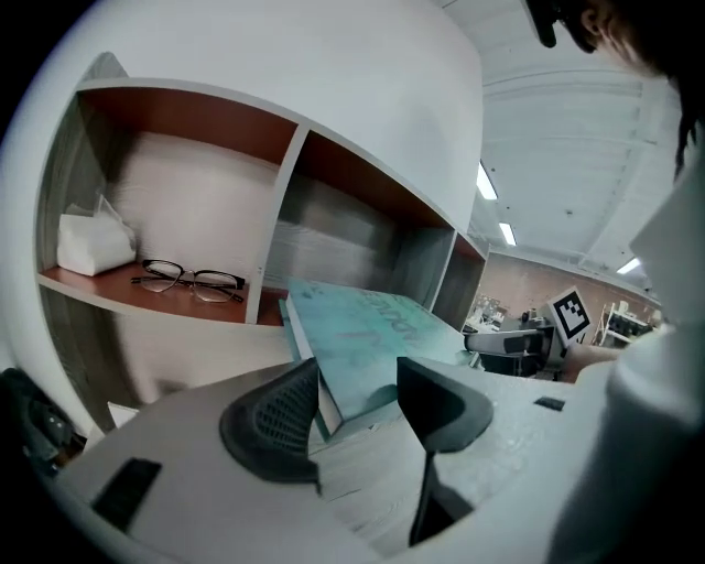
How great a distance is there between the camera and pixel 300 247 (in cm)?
28.1

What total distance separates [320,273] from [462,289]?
44.6 centimetres

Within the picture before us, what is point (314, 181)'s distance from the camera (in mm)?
258

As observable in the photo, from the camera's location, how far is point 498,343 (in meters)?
0.167

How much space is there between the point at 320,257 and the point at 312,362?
0.241 metres

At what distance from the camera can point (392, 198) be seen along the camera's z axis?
25.4 centimetres

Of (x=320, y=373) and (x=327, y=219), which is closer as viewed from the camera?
(x=320, y=373)

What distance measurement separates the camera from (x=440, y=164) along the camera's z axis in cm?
39.9

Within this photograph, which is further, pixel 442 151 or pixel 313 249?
pixel 442 151

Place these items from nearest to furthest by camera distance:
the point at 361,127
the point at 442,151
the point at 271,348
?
the point at 271,348 → the point at 361,127 → the point at 442,151

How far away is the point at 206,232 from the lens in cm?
19.3

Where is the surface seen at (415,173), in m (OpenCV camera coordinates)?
(0.153, -0.270, 0.363)

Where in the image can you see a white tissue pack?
(93, 242)

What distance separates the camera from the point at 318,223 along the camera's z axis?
286 millimetres

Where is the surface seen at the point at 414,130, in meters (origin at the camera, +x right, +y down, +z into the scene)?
(0.151, -0.381, 0.322)

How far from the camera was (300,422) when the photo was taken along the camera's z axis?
2.56 inches

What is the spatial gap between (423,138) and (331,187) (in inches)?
12.43

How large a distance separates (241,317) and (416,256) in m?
0.345
